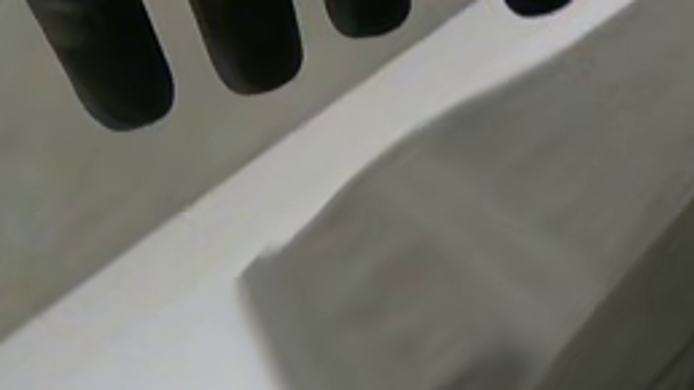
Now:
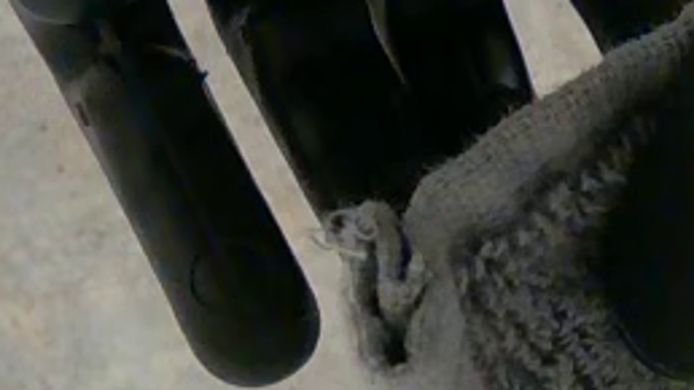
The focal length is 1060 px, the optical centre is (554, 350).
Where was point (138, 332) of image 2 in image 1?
out of view
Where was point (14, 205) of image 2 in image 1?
out of view
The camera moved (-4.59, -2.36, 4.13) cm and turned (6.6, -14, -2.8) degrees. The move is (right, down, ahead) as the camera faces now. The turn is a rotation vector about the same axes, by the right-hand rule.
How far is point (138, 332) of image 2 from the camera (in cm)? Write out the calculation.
Match in image 1: out of view, so can't triangulate
Depth by eye ≈ 60.8 cm
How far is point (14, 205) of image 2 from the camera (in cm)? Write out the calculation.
Match in image 1: out of view, so can't triangulate
Depth by eye ≈ 58.0 cm
